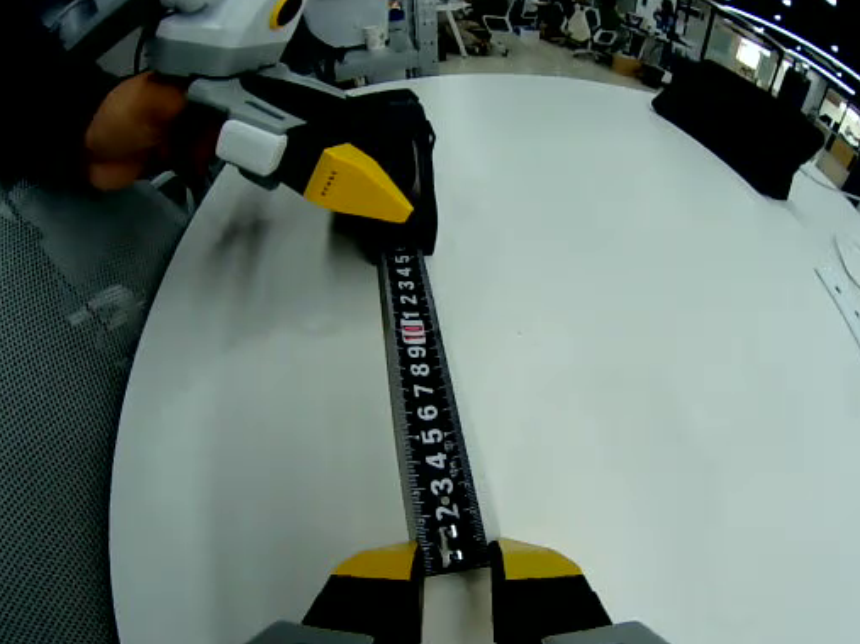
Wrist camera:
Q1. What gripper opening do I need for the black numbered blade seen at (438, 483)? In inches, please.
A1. Approx. 0.9 inches

